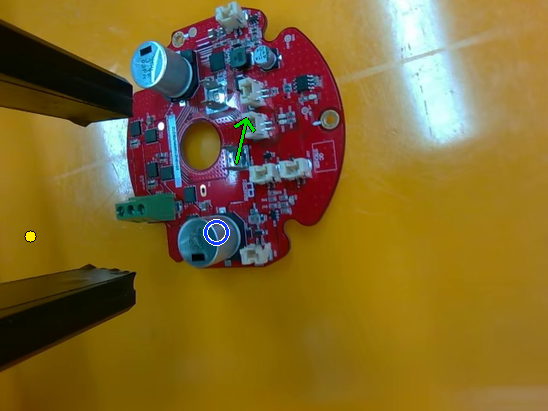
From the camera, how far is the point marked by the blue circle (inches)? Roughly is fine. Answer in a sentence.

Measured from the camera, the point marked by the blue circle is 4 in away.

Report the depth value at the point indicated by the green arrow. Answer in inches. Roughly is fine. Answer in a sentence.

Seen from the camera, the point indicated by the green arrow lies at a depth of 4 in.

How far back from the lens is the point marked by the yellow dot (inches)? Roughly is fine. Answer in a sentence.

The distance from the camera to the point marked by the yellow dot is 6 in.

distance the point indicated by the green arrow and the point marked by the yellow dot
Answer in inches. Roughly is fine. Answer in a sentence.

Taking depth into account, the point indicated by the green arrow and the point marked by the yellow dot are 5 in apart.

